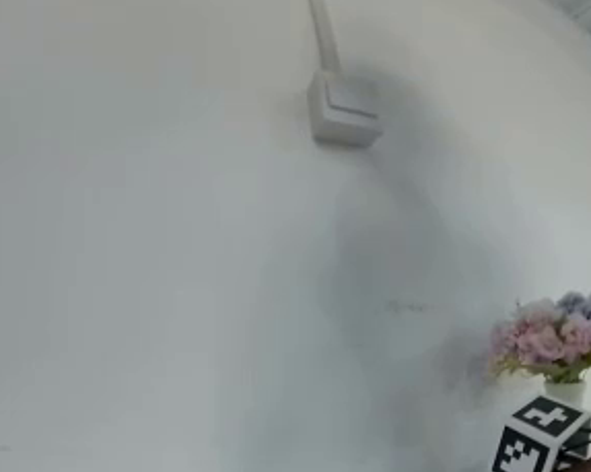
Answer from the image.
Operator: For my depth test, please say which of pixel (330, 64) and pixel (122, 431) is the farther object.
Robot: Pixel (330, 64).
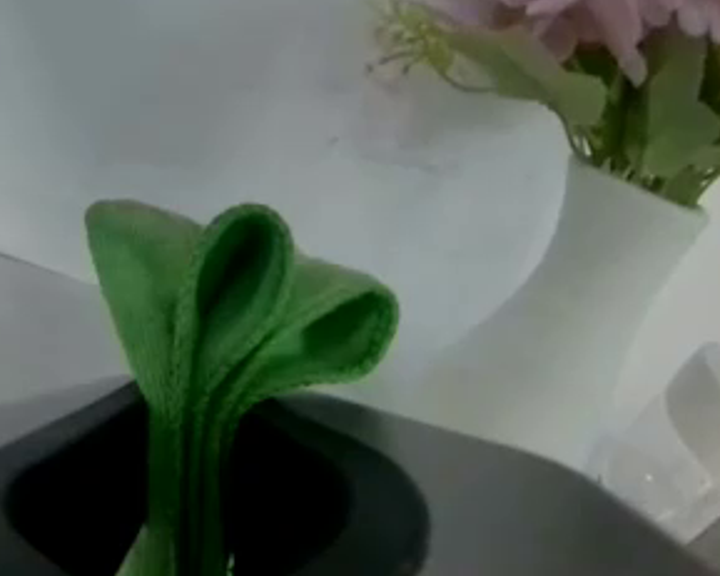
Operator: For my depth test, please say which of the folded green cloth seen at (205, 387) and pixel (497, 288) is the farther object.
Robot: Pixel (497, 288).
